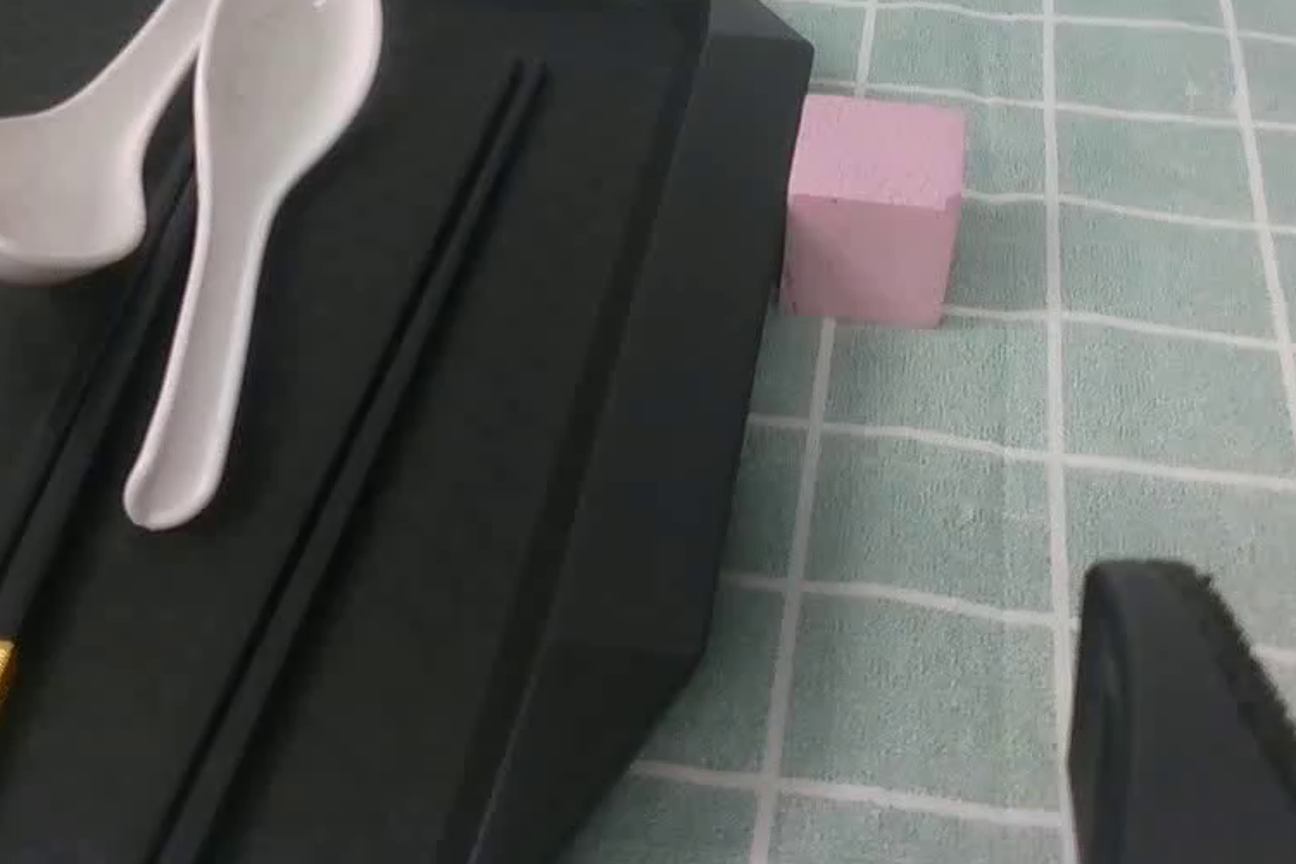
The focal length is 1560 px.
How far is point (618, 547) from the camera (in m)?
0.248
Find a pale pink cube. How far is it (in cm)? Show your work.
Location: (874, 206)
Edge pixels: (862, 321), (884, 101)
Size in the image = √((884 - 862)² + (321 - 101)²) = 221 px
Actual size ≈ 4.6 cm
Depth = focal length × actual size / size in the image = 1560 × 4.6 / 221 = 32.5 cm
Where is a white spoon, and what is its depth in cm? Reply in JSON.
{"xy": [242, 169], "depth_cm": 33.2}
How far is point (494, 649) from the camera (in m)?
0.260
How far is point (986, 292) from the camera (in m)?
0.331
